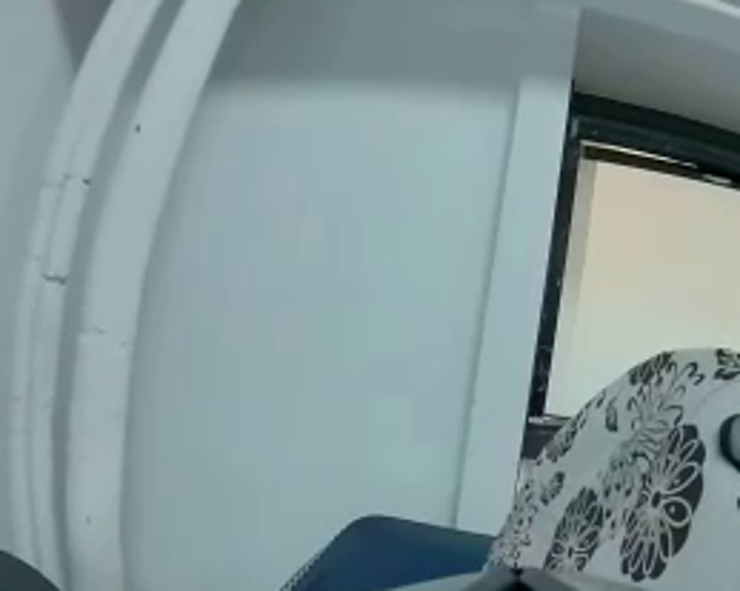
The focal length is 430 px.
Input: Can you tell how far point (210, 441) is from the camera?
(a) 126.8cm
(b) 81.6cm
(c) 52.5cm
Output: b
Input: Can you tell how far point (264, 69) is from the camera?
(a) 91.0cm
(b) 196.1cm
Output: a
Input: Can you tell how far point (541, 246) is from the camera?
(a) 127.7cm
(b) 69.6cm
Output: b
Input: Can you tell how far point (192, 543) is from the camera?
(a) 80.1cm
(b) 17.6cm
(c) 37.6cm
Output: a
Input: Can you tell how far point (412, 515) is from the camera?
(a) 110.8cm
(b) 69.5cm
(c) 27.3cm
(d) 43.6cm
Output: b
Input: Can you tell how far point (455, 295) is from the camera?
(a) 48.3cm
(b) 111.3cm
(c) 73.3cm
Output: c
Input: Camera-to-point (424, 44) range?
(a) 82.9cm
(b) 162.5cm
(c) 42.2cm
(d) 21.5cm
Output: a
